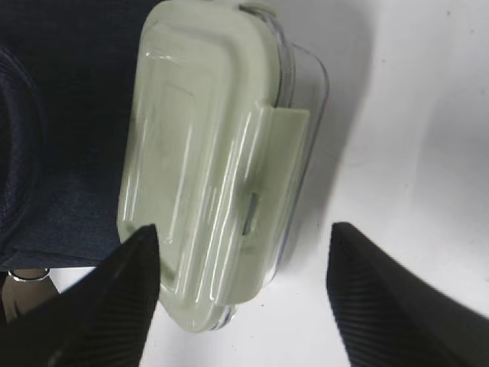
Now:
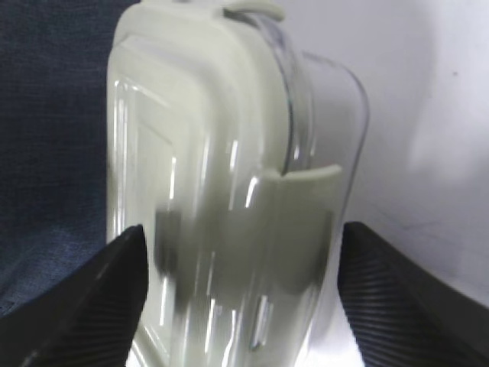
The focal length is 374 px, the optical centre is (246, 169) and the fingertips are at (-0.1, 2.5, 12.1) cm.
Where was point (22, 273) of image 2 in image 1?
[31, 219]
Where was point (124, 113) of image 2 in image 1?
[152, 78]
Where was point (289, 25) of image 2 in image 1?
[277, 21]
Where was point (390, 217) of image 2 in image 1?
[340, 158]
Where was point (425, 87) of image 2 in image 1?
[366, 70]
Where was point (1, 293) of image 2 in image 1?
[5, 240]
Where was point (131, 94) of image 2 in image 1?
[159, 62]
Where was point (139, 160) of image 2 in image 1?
[161, 113]
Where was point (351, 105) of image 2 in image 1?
[317, 81]
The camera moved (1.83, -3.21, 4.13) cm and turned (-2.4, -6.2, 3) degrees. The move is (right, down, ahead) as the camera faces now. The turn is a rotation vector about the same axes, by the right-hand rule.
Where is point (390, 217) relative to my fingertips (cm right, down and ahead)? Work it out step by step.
Match in image 1: (340, 158)
Lens distortion: small
Corrected for the turn = (340, 158) rotated by (2.4, 6.2, -3) degrees = (384, 135)
Parallax in y = 135 - 217 = -82 px
Pixels from centre = 135 - 169 = -34 px
Depth = (focal length * move down - pixels from centre * move ahead) / parallax = (374 * (-3.21) - (-34) * 4.13) / (-82) = (-1200.54 - (-140.42)) / (-82) = -1060.12 / (-82) = 12.9 cm
Right of the camera = (x - centre x) * depth / focal length = (390 - 246) * 12.9 / 374 = 5.0 cm
Down from the camera = (y - centre y) * depth / focal length = (217 - 169) * 12.9 / 374 = 1.7 cm
Offset = (right, down, depth) - fingertips = (5.0, 1.7, 12.9) - (-0.1, 2.5, 12.1) = (5.1, -0.8, 0.8) cm
Is that point where the fingertips would close? no
